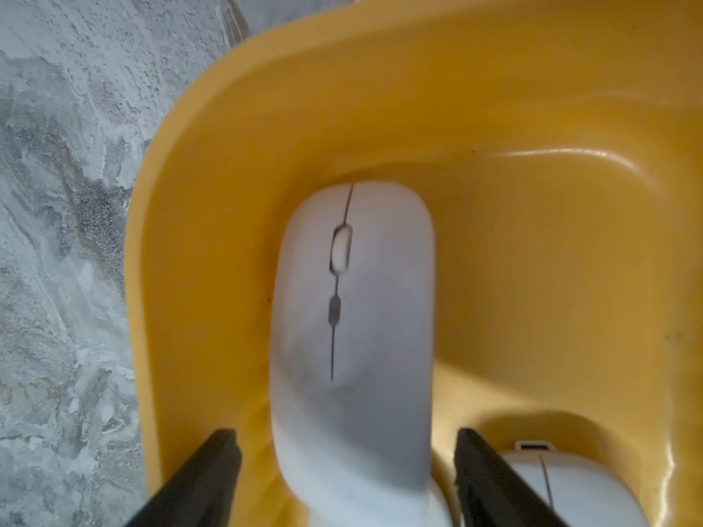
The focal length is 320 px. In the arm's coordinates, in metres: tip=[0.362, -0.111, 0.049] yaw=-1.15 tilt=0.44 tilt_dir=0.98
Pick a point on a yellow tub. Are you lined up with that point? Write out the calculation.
Yellow tub: pixel (154, 236)
Where the gripper would land: (347, 450)
Gap right in the image ≈ -0.042 m
Gap up in the image ≈ 0.060 m
Image right, in the arm's axes = (cos(yaw), sin(yaw)) = (cos(-1.15), sin(-1.15)) = (0.408, -0.913)
Image up, in the arm's axes = (-sin(yaw), cos(yaw)) = (0.913, 0.408)
Move = gap right · image right + gap up · image up = -0.042 · (0.408, -0.913) + 0.060 · (0.913, 0.408) = (0.038, 0.063) m
Goal = tip + move = (0.362, -0.111) + (0.038, 0.063) = (0.400, -0.048) m
Distance to move = √(0.038² + 0.063²) = 0.074 m
Lined up (within 0.02 m)? 0.074 ≥ 0.02, so no
